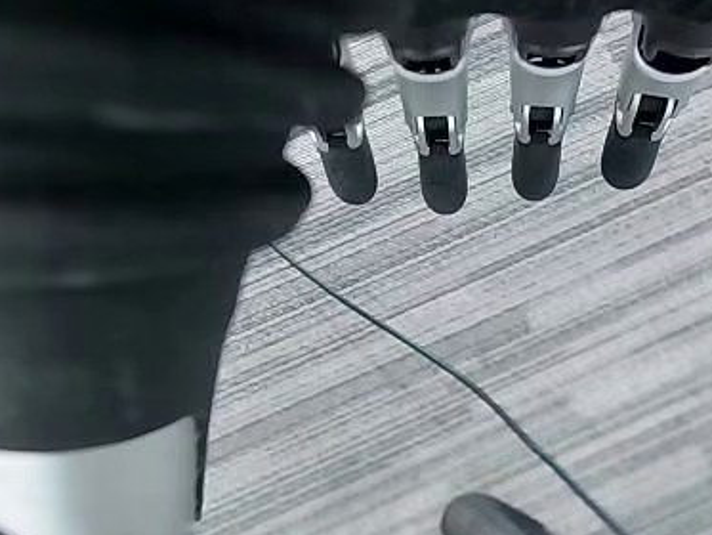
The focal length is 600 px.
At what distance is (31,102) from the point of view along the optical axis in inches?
1.96

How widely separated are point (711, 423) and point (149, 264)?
1.912 feet

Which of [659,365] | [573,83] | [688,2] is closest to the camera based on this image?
[688,2]

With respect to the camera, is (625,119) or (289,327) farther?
(289,327)

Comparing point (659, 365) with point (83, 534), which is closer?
point (83, 534)

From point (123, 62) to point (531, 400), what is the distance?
549 mm

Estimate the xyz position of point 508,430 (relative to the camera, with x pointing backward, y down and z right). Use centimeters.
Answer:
(-54.8, 15.4, 14.4)

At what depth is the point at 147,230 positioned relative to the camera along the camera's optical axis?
5.6cm

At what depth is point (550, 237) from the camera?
1.931 feet

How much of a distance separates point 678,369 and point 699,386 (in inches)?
0.93

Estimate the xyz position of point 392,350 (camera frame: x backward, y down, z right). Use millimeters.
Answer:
(-594, 83, 36)

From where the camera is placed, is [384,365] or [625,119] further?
[384,365]

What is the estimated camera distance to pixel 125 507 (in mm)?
71

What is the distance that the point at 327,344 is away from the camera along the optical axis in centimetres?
60.8

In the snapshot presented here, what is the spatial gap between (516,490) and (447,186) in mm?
424

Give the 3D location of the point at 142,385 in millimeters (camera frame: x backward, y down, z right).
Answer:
(-62, 12, -21)

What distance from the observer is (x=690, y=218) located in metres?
0.565

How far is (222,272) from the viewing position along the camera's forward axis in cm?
6.6

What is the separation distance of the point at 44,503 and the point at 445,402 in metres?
0.525

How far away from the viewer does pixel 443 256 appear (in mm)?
608

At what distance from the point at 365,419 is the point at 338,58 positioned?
537 mm

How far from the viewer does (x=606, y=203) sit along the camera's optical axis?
0.586 m

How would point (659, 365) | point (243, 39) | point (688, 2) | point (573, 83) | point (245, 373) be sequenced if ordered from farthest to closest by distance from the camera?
point (245, 373) → point (659, 365) → point (573, 83) → point (688, 2) → point (243, 39)
